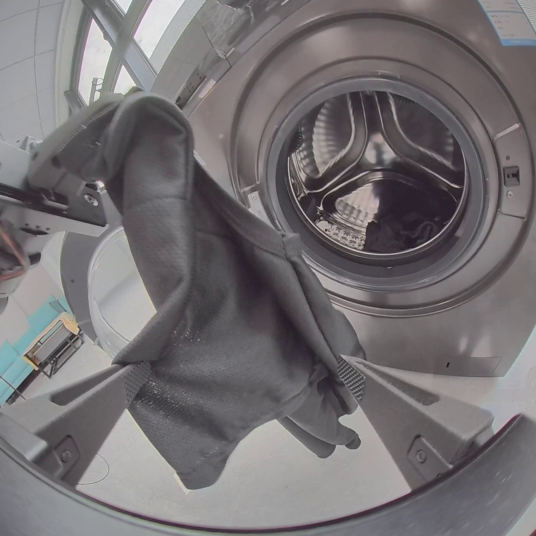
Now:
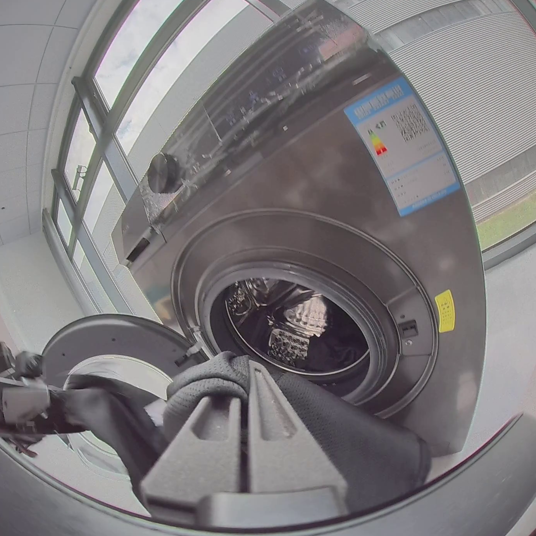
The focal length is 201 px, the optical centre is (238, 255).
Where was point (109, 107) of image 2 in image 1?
[125, 11]
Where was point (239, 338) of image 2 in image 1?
[300, 212]
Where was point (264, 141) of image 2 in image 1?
out of view
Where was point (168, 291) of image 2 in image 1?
[222, 139]
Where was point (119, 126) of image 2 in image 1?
[137, 29]
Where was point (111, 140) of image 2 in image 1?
[130, 43]
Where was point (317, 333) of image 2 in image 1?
[376, 220]
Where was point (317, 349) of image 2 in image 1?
[381, 232]
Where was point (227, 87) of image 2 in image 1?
out of view
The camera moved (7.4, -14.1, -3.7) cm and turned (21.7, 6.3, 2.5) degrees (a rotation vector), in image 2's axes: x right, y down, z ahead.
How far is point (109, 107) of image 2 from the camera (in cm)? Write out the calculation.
Same point in image 1: (125, 11)
Lens distortion: too large to triangulate
Depth ≈ 133.7 cm
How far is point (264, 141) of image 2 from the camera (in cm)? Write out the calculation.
Same point in image 1: out of view, so can't triangulate
Depth ≈ 18.9 cm
